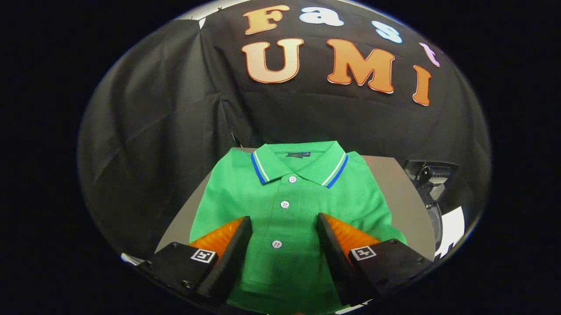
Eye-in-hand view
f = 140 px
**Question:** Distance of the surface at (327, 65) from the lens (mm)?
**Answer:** Roughly 526mm.

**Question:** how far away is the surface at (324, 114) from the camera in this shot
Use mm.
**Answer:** About 731mm.

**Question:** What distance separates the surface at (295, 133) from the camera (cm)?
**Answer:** It's roughly 86.2cm from the lens.

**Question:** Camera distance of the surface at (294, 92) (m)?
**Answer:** The depth is 0.677m.

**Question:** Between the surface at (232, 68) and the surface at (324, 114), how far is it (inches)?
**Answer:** Around 24.8in, point to point.

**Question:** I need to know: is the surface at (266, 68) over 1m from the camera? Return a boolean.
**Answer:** false

